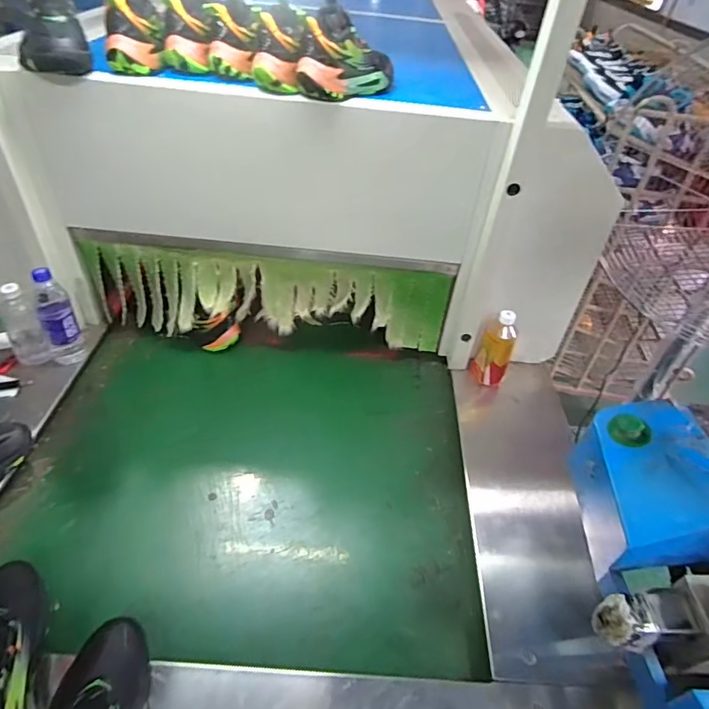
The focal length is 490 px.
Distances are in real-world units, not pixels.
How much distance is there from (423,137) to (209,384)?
66.3 cm

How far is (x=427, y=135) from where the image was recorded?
2.617 feet

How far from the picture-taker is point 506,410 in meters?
1.06

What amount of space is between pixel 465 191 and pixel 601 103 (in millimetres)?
830

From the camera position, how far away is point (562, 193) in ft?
2.72

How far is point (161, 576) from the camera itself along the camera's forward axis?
793mm

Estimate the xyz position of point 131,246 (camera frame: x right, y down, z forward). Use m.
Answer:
(-0.442, -0.221, 0.967)

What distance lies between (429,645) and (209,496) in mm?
426

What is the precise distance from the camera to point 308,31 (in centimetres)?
68.0

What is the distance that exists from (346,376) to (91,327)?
1.862ft

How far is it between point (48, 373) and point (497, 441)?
0.91 metres

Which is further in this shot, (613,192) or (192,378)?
(192,378)

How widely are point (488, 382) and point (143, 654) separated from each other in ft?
2.48

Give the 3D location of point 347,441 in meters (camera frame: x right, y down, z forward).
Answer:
(-0.012, 0.171, 1.027)

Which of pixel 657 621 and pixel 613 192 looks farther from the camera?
pixel 613 192

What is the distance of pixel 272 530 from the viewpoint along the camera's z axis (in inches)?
33.71

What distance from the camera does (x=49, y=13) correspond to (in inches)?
28.53

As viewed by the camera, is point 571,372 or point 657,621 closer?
point 657,621

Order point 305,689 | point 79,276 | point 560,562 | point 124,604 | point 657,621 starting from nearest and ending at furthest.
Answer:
point 657,621, point 305,689, point 124,604, point 560,562, point 79,276

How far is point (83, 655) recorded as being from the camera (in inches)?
25.11

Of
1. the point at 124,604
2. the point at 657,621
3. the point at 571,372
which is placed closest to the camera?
the point at 657,621

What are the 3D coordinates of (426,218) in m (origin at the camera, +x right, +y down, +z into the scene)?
(0.138, -0.265, 0.905)

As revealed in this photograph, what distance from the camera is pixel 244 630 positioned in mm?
762
